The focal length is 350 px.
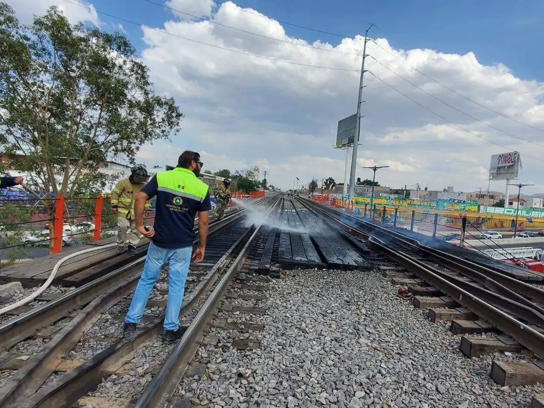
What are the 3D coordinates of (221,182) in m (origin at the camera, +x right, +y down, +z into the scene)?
(-2.50, -1.10, 18.08)

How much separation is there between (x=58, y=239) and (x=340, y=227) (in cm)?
1255

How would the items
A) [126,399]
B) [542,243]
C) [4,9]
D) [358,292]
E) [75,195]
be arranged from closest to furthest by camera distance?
[126,399], [358,292], [4,9], [75,195], [542,243]

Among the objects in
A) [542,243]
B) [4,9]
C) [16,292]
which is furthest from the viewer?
[542,243]

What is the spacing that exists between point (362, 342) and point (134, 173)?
498 cm

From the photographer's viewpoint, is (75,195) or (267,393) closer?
(267,393)

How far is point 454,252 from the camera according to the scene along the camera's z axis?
11081 mm

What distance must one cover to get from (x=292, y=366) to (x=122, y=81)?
1455cm

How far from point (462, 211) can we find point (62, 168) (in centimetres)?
3750

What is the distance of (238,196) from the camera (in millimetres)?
39912

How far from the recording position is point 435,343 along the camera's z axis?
12.9ft

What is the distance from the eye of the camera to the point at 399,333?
4.15 meters

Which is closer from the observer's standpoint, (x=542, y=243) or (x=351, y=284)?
(x=351, y=284)

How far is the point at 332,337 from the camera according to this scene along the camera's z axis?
3.87 metres

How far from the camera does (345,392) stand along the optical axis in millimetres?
2821

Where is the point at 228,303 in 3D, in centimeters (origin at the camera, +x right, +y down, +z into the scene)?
(-56, 134, 477)

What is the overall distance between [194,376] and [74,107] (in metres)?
14.4

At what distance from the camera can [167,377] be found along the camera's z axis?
8.82 feet

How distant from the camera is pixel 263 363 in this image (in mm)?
3205

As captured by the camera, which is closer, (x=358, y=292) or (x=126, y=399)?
(x=126, y=399)

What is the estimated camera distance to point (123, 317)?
13.4ft

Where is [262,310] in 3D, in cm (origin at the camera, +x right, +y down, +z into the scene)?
(-10, 138, 457)

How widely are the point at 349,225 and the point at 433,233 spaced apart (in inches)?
194
